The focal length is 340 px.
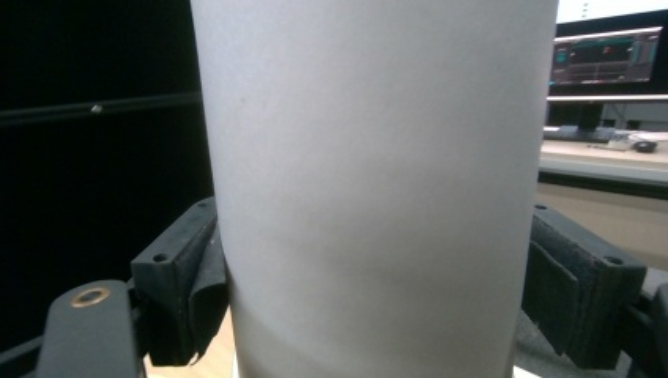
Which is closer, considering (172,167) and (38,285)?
(38,285)

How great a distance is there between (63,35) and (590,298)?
4.140 feet

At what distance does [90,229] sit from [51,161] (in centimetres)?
21.4

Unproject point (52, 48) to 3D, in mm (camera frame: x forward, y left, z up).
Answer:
(926, 764, 384)

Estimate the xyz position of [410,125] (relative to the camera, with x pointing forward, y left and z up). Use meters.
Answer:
(0.050, -0.011, 0.009)

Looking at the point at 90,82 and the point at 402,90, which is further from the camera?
the point at 90,82

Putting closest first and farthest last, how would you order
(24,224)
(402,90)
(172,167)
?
(402,90) → (24,224) → (172,167)

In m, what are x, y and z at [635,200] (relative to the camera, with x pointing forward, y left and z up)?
(1.010, -0.899, -0.036)

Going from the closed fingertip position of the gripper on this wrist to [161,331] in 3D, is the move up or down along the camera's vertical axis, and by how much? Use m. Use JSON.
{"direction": "down", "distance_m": 0.022}

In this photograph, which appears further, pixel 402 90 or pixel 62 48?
pixel 62 48

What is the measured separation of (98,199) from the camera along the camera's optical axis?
100.6cm

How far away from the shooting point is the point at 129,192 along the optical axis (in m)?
1.070

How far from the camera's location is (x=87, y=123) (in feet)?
3.213

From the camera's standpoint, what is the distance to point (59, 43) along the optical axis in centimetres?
93.4

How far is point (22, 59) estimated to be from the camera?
0.882 metres

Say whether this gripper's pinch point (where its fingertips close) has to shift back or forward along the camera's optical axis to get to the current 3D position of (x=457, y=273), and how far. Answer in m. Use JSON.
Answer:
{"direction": "back", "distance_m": 0.054}

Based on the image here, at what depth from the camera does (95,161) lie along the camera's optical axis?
99.5 centimetres

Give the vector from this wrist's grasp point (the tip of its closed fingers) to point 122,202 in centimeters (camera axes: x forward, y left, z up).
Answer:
(94.2, 66.3, -3.6)

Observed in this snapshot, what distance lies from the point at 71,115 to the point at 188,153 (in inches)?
13.78

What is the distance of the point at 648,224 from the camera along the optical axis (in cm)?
99.4

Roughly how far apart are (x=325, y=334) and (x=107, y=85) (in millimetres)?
1239

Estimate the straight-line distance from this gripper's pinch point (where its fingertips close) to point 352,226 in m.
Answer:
0.058

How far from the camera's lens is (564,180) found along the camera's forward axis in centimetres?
112.1

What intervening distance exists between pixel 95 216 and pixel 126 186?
12.1 cm

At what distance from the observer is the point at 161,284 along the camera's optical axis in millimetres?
65

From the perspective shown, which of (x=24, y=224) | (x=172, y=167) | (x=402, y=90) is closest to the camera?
(x=402, y=90)
